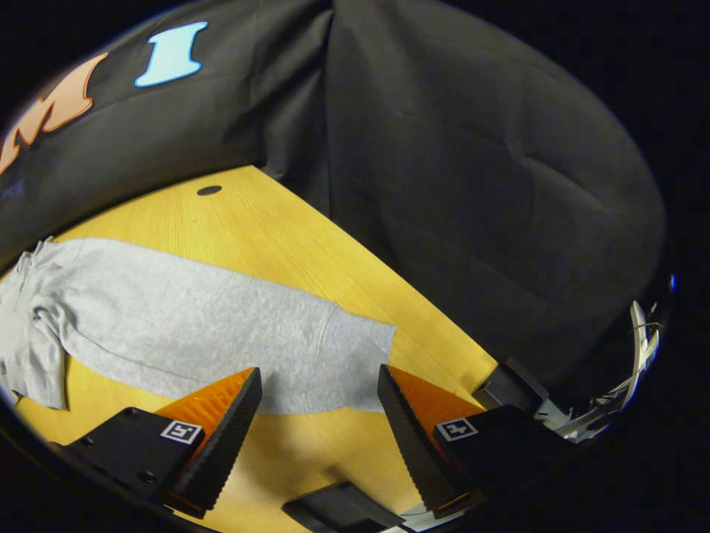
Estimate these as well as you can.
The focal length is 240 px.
- more remote of the point at (183, 251) and the point at (418, 221): The point at (418, 221)
- more remote of the point at (338, 331) and the point at (204, 418): The point at (338, 331)
- more remote of the point at (396, 302) and the point at (234, 310): The point at (396, 302)
- the point at (278, 160) z distance from camera: 72.0 cm
